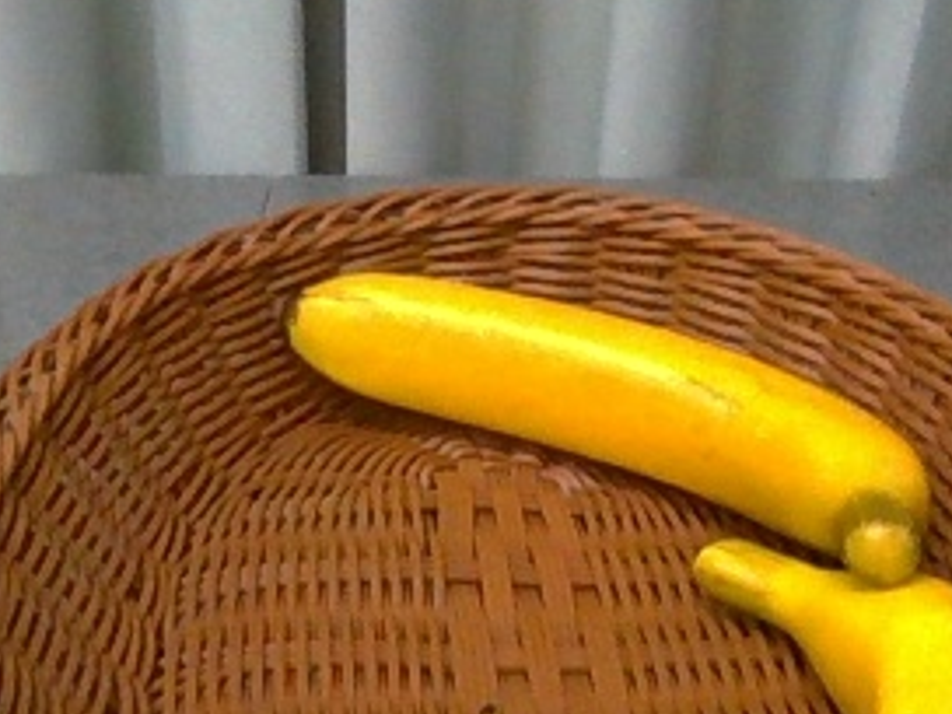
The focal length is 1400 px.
**From end to end, how long is the bent banana @ (663, 404)? (in inches) Roughly is fine.**
The physical length of the bent banana @ (663, 404) comes to roughly 7 in.

**Let me know the depth of the bent banana @ (663, 404). (in inches) Roughly is fine.**
From the viewpoint of this photo, the bent banana @ (663, 404) is 14 in away.

